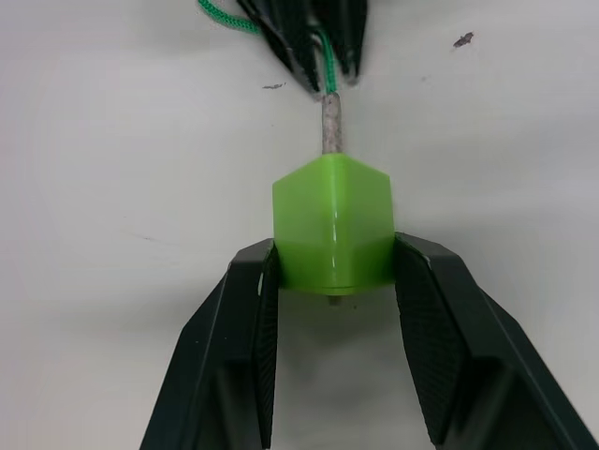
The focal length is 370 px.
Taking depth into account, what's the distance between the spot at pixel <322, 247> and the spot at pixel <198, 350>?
Straight line: 3.3 centimetres.
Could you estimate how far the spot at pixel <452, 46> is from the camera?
The spot at pixel <452, 46> sits about 11.3 centimetres away.
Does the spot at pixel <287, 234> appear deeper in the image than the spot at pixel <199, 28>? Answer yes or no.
No
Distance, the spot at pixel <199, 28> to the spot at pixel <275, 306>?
Looks like 9.3 centimetres.
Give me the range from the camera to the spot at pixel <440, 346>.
Roughly 6.6 centimetres.
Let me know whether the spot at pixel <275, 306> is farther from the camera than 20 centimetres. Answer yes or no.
No
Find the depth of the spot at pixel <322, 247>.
Around 8.1 centimetres.
